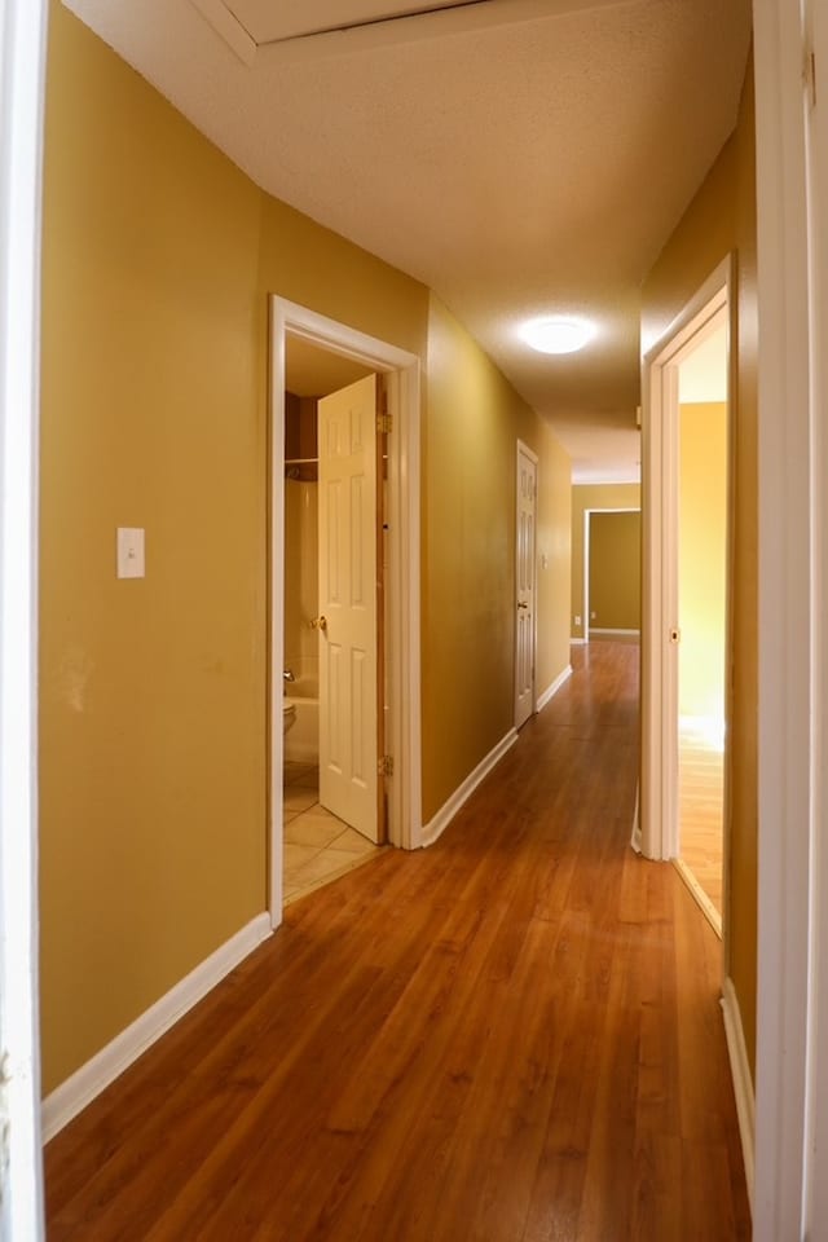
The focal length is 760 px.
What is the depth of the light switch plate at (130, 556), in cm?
179.7
